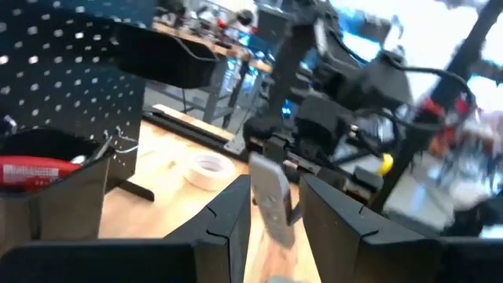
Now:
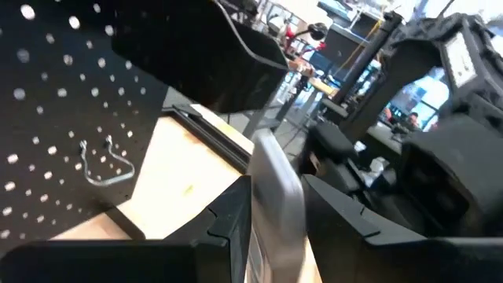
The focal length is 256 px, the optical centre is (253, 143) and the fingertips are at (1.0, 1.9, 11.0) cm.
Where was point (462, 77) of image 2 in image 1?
[320, 49]
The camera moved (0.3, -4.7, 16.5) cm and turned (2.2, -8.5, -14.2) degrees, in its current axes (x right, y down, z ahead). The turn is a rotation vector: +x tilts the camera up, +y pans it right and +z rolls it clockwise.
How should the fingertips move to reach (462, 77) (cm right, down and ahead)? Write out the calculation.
In image 1: (320, 49)
Lens distortion: small
Corrected for the turn = (320, 49) rotated by (-2.2, 8.5, 14.2) degrees = (382, 80)
Shift in x = 382 − 462 = -80 px
Pixels from centre = 382 − 253 = 129 px
Depth = (focal length × move right − pixels from centre × move ahead) ÷ shift = (256 × 0.3 − 129 × 16.5) ÷ (-80) = (76.8 − 2128.5) ÷ (-80) = -2051.7 ÷ (-80) = 25.6 cm
Right of the camera ≈ 21.3 cm
Down from the camera ≈ -6.8 cm
Offset = (right, down, depth) − fingertips = (21.3, -6.8, 25.6) − (1.0, 1.9, 11.0) = (20.3, -8.7, 14.6) cm
Between the fingers? no
